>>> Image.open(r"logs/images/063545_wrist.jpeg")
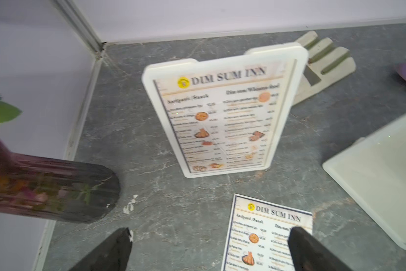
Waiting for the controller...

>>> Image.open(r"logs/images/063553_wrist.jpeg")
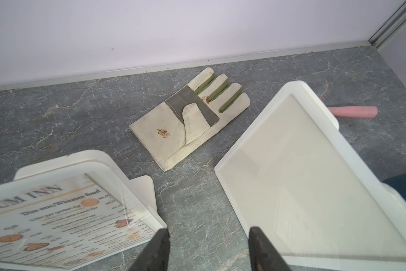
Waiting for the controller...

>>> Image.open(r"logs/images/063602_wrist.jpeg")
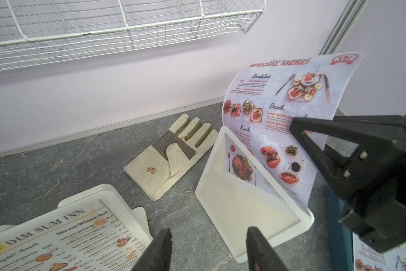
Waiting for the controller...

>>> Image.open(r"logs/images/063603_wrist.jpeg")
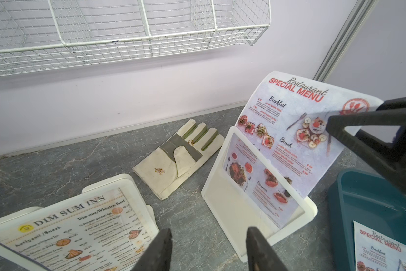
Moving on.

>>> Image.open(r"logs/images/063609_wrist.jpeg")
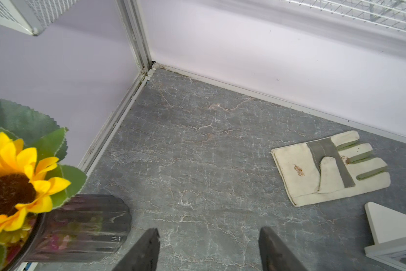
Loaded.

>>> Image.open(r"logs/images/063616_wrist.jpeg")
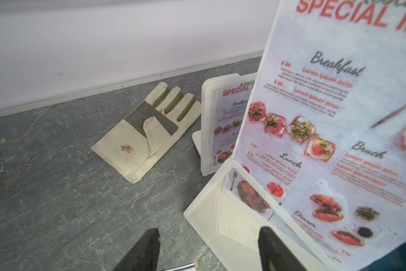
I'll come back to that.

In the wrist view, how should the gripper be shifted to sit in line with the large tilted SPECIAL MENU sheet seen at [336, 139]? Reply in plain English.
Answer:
Translate 9.7 cm right and 3.6 cm up.
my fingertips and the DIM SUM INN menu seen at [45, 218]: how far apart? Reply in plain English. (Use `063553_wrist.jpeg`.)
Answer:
15.3 cm.
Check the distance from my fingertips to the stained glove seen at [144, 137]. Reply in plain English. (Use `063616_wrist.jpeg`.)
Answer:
Distance is 34.2 cm.
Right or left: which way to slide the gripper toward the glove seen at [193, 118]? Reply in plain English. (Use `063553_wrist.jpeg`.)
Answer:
My answer: left.
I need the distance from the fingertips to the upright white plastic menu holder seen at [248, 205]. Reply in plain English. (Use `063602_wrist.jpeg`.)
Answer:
Distance is 18.7 cm.
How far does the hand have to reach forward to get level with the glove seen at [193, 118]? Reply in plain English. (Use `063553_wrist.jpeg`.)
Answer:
Approximately 29.3 cm.
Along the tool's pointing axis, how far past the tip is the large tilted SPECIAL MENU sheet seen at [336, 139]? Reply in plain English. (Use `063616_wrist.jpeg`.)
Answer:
The large tilted SPECIAL MENU sheet seen at [336, 139]: 4.7 cm.
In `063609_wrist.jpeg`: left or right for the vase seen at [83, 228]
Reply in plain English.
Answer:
My answer: left.
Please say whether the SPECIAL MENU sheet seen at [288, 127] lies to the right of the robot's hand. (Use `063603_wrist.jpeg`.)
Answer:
Yes.
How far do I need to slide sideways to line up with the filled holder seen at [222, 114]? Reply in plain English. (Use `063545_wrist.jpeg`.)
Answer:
Roughly 2.2 cm right for the filled holder seen at [222, 114].
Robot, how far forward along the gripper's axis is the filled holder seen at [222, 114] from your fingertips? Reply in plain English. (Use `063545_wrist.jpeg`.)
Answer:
Something like 14.3 cm.
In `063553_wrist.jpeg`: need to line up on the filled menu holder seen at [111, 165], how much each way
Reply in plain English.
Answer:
7.5 cm left and 1.5 cm up in the gripper frame.
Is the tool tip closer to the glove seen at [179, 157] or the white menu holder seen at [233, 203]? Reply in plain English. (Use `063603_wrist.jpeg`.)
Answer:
It's the white menu holder that's closer.
